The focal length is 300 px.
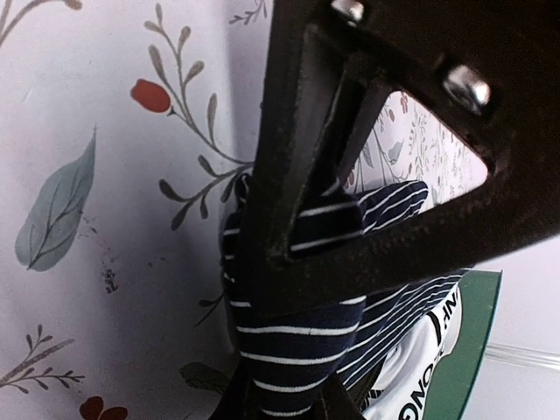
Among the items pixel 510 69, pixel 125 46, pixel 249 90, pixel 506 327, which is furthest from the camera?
pixel 506 327

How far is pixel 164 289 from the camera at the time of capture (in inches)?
2.74

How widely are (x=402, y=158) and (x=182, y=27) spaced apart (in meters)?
0.16

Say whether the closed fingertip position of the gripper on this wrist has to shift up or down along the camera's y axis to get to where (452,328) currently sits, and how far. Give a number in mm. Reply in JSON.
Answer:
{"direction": "down", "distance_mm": 68}

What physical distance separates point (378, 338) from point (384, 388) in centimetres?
6.1

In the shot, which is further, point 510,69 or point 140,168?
point 140,168

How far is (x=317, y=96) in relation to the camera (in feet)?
0.17

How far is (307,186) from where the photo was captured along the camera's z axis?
0.203 feet

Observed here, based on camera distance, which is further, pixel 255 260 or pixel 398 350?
pixel 398 350

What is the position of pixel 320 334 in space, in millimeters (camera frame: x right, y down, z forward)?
(9, 28, 62)

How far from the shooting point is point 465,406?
0.29 metres

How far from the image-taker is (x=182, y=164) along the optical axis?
71 mm

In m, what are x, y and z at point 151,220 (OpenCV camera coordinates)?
(-0.031, 0.003, 0.066)

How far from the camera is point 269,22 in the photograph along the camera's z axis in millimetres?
87

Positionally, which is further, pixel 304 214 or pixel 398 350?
pixel 398 350

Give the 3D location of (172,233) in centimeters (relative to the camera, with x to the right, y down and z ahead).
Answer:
(-2.7, 0.6, 7.1)

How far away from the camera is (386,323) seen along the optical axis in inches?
4.97

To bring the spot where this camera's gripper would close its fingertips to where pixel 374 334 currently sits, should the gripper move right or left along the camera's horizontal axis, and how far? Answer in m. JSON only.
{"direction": "right", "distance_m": 0.039}

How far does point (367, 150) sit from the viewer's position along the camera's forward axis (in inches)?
5.70

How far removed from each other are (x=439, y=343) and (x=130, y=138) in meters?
0.24

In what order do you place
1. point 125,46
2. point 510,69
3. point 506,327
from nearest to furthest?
point 510,69 < point 125,46 < point 506,327

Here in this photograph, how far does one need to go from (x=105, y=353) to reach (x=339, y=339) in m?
0.06

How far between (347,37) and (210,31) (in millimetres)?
45

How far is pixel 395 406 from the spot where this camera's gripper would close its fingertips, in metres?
0.11

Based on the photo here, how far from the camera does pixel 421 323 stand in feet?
0.58

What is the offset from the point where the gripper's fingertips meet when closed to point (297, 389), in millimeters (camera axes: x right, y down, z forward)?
(2, -9, -32)

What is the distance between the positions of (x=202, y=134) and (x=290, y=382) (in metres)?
0.07
